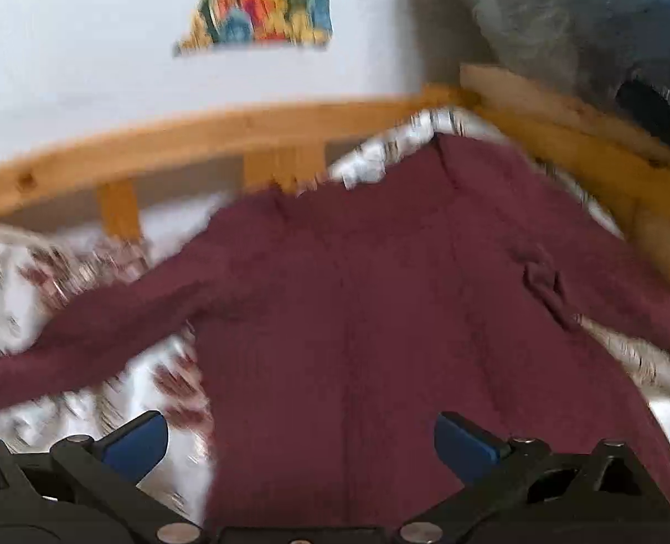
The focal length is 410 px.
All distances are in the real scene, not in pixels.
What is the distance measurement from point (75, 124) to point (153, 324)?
32.9cm

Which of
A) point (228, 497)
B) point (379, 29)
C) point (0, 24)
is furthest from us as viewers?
point (379, 29)

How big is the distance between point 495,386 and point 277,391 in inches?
7.33

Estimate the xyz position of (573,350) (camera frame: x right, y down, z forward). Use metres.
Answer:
(0.226, 0.067, 0.340)

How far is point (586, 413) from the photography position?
0.957 feet

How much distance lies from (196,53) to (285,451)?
20.49 inches

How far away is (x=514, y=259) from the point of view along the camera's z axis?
42.1 centimetres

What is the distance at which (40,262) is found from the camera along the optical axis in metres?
0.414

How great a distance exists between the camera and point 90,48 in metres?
0.431

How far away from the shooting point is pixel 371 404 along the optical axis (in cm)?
31.7

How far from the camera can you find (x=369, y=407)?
12.39 inches

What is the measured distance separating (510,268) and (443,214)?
9.7 cm

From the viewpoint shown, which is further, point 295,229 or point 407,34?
point 407,34

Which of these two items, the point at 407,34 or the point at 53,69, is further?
the point at 407,34

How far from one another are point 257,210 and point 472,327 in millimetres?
289

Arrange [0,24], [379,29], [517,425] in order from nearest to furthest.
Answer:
[517,425] < [0,24] < [379,29]

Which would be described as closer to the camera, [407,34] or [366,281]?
[366,281]

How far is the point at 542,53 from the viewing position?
1.441 feet

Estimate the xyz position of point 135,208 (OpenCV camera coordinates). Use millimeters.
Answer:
(-258, -88, 498)

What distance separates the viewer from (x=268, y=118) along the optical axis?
53.3 centimetres

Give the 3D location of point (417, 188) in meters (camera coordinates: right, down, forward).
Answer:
(0.100, -0.102, 0.491)

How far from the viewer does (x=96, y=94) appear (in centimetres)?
46.3

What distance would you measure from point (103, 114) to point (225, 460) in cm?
47.3
